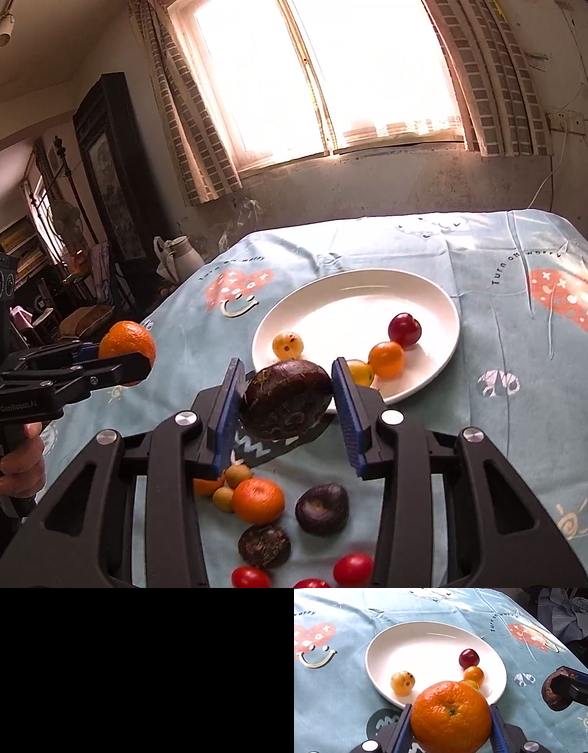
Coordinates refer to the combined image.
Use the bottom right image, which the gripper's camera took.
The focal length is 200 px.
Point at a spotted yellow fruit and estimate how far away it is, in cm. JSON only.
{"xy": [402, 683], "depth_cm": 29.0}
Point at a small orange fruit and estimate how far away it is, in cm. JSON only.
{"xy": [473, 675], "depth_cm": 33.6}
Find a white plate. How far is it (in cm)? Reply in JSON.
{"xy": [418, 643], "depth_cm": 41.8}
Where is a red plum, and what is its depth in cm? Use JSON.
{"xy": [469, 657], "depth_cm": 37.3}
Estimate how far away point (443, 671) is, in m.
0.37
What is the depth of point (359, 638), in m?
0.38
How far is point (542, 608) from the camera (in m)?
1.14
